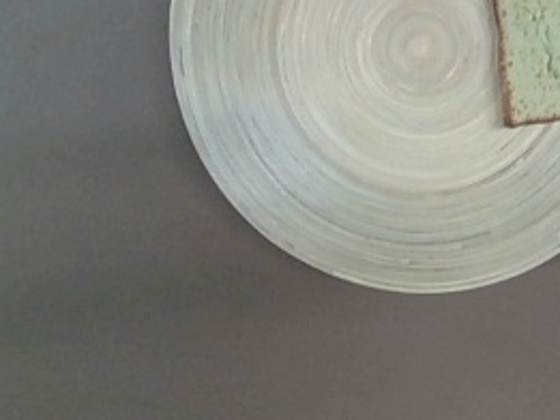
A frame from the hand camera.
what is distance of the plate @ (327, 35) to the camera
About 52.3cm from the camera.
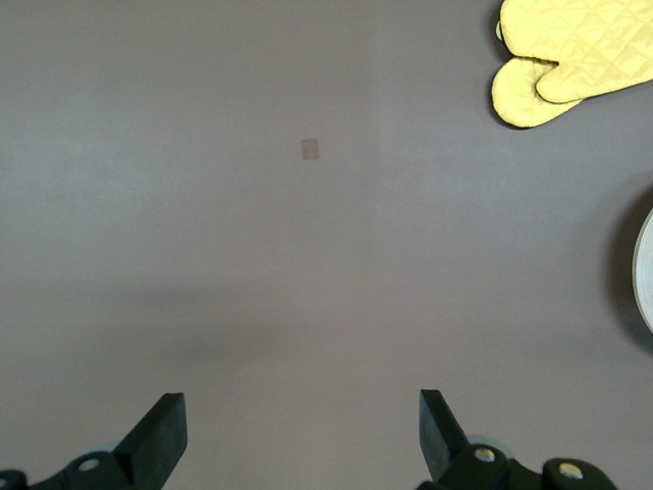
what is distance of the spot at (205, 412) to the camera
About 60.3cm from the camera.
